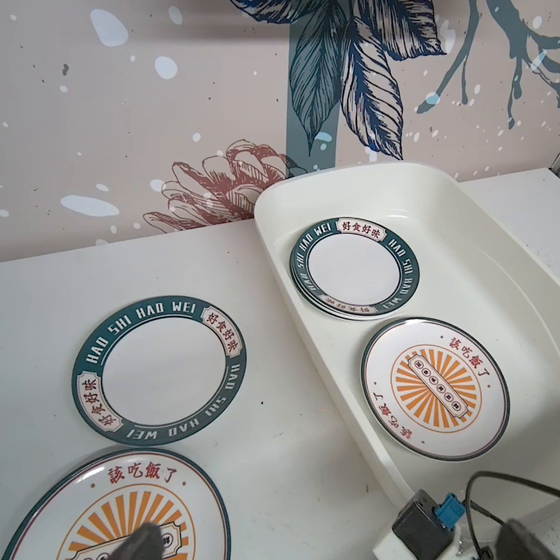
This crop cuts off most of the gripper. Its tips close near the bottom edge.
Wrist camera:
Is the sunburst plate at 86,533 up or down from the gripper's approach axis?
down
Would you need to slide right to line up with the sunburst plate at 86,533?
no
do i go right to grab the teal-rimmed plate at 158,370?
no
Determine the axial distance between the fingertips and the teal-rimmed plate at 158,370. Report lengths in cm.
~31 cm
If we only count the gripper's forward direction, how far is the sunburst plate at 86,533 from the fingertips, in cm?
~16 cm
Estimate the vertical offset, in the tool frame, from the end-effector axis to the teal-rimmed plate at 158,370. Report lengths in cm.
down 15 cm
